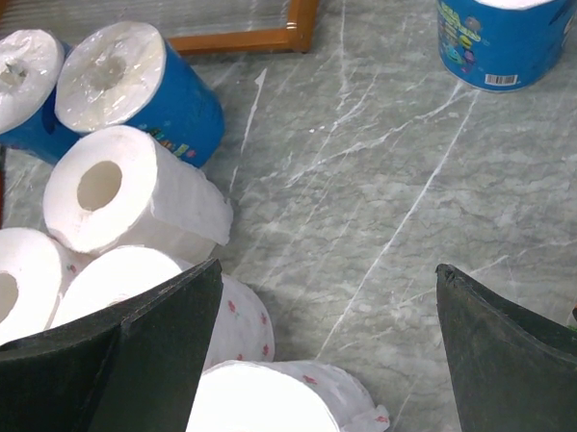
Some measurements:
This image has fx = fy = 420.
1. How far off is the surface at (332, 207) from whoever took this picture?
0.371 metres.
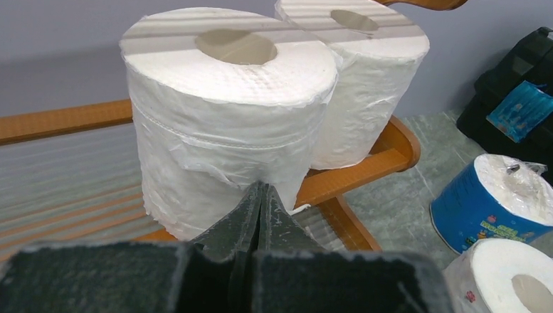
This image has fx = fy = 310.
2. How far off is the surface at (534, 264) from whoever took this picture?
0.279 metres.
